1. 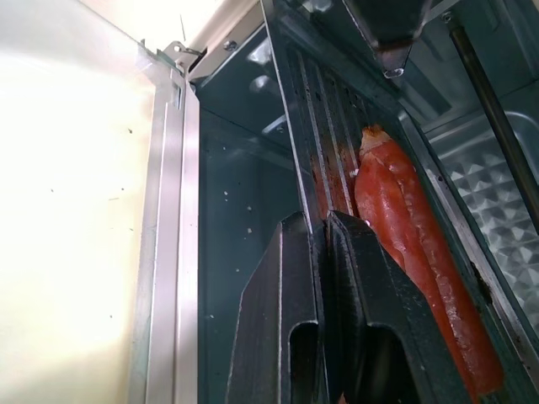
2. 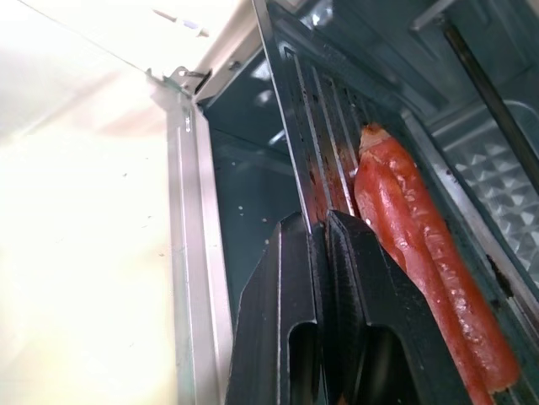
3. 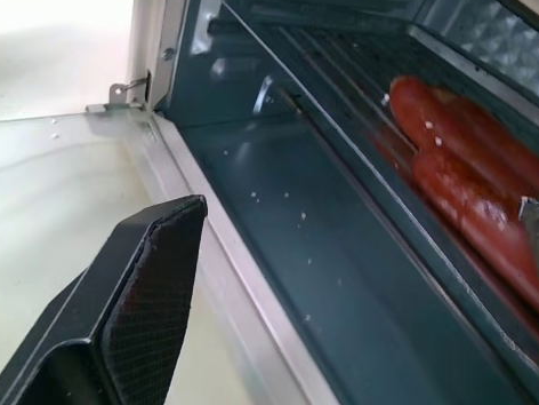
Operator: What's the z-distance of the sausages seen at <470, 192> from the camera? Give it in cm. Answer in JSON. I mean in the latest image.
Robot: {"answer_cm": 14.6}
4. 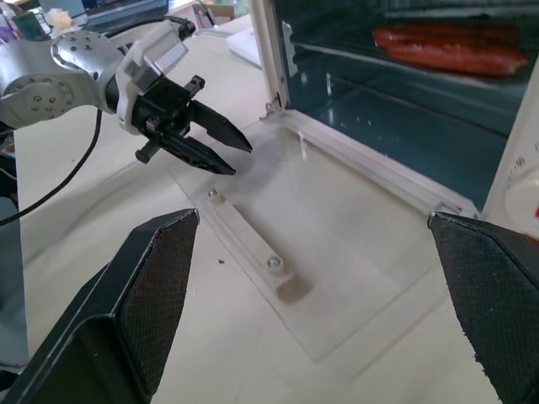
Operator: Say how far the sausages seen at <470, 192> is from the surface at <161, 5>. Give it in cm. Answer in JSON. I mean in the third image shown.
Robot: {"answer_cm": 15.8}
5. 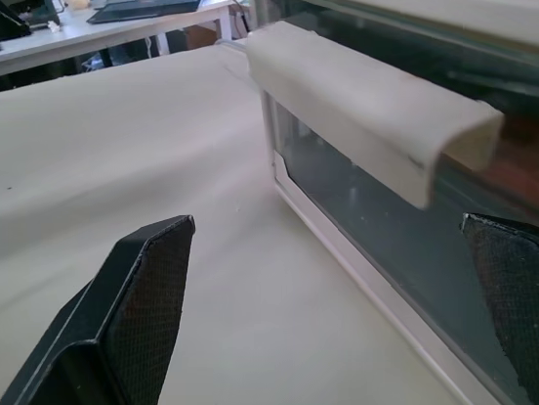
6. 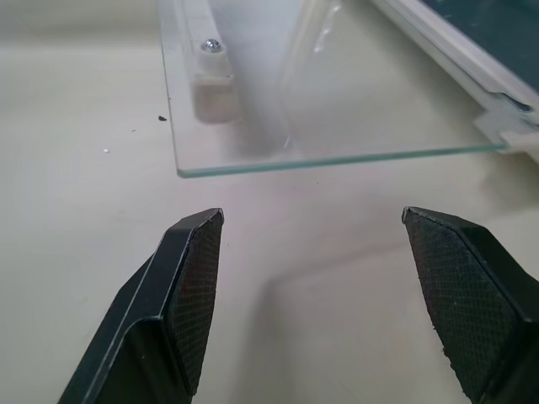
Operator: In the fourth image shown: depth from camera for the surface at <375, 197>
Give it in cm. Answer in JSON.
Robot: {"answer_cm": 29.3}
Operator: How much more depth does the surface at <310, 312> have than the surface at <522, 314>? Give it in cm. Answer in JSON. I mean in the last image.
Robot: {"answer_cm": 6.7}
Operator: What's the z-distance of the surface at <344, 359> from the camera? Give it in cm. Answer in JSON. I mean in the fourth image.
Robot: {"answer_cm": 20.6}
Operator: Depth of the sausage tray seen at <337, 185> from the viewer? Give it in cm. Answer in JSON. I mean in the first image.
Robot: {"answer_cm": 12.3}
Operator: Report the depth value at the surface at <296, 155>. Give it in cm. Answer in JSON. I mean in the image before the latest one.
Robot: {"answer_cm": 28.6}
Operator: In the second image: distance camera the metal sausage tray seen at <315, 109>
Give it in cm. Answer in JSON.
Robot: {"answer_cm": 14.5}
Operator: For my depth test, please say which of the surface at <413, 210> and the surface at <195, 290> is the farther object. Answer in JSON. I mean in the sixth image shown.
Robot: {"answer": "surface at <413, 210>"}
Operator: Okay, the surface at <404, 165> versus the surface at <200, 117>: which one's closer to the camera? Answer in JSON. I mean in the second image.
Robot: {"answer": "surface at <404, 165>"}
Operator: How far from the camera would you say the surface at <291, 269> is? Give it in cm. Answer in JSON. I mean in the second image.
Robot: {"answer_cm": 6.8}
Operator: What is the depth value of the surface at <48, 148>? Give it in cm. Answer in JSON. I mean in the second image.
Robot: {"answer_cm": 17.4}
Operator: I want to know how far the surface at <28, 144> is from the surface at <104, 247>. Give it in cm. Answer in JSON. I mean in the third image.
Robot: {"answer_cm": 21.2}
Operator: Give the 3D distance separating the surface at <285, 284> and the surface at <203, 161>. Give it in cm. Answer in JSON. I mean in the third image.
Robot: {"answer_cm": 8.8}
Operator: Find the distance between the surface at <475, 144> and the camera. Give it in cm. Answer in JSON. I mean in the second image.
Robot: {"answer_cm": 26.9}
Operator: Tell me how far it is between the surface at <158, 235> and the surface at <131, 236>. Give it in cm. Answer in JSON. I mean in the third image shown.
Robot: {"answer_cm": 0.4}
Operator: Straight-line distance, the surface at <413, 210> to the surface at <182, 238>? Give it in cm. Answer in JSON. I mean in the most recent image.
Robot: {"answer_cm": 6.6}
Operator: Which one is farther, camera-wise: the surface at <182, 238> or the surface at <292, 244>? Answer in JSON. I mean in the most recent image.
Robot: {"answer": "surface at <292, 244>"}
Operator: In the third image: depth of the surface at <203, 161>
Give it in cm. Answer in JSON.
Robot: {"answer_cm": 25.9}
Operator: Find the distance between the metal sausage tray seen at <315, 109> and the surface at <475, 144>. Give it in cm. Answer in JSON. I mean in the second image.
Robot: {"answer_cm": 19.5}
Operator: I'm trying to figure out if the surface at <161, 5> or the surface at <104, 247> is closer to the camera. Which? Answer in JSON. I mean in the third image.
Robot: {"answer": "surface at <104, 247>"}
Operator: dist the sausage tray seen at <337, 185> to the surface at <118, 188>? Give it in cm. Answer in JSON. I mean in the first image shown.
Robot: {"answer_cm": 11.9}
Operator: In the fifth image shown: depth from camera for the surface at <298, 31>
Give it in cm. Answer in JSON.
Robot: {"answer_cm": 17.8}
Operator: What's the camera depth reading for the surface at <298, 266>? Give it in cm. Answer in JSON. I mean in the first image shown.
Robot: {"answer_cm": 6.9}
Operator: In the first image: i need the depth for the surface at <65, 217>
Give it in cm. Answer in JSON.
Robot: {"answer_cm": 15.4}
